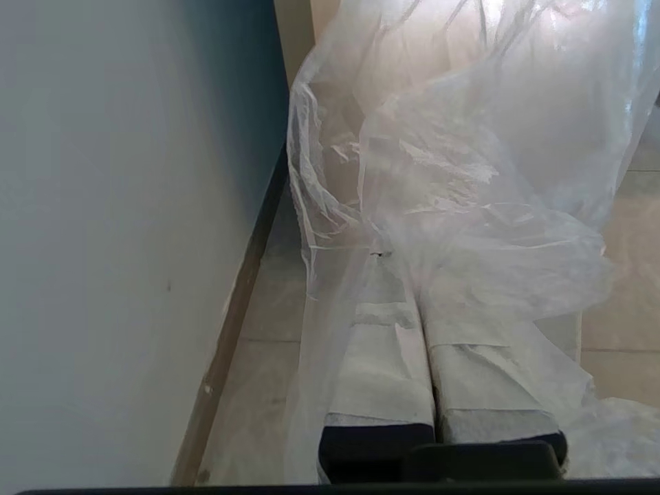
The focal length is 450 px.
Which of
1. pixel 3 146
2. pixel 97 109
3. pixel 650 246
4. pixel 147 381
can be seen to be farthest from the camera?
pixel 650 246

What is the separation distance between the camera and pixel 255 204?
109.1 cm

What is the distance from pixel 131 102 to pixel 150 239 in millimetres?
180

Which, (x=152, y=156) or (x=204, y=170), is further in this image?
(x=204, y=170)

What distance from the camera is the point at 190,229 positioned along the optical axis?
758 mm

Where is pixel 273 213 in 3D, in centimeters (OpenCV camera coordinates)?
(-14.8, -9.0, 121.5)

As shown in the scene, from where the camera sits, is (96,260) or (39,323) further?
(96,260)

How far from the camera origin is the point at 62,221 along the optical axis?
472 millimetres

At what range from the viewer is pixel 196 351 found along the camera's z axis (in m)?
0.790

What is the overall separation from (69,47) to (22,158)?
0.134 m

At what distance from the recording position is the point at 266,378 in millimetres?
883

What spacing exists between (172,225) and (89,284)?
0.196m

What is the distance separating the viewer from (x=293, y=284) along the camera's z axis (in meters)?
1.044

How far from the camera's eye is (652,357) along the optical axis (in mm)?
821

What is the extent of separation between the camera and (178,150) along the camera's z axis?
2.327 feet

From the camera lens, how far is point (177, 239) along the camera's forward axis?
0.716 m

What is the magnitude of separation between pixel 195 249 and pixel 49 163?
0.339m

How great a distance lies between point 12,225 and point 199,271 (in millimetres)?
393

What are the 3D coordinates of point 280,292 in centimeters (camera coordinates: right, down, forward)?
(-11.0, 10.3, 103.2)

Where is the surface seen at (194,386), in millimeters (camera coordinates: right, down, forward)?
(-230, 237, 781)

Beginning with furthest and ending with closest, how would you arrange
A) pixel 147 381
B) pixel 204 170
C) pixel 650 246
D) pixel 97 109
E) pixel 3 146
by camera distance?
pixel 650 246
pixel 204 170
pixel 147 381
pixel 97 109
pixel 3 146

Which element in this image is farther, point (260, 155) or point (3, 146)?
point (260, 155)

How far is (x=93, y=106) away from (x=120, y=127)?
5.0 centimetres
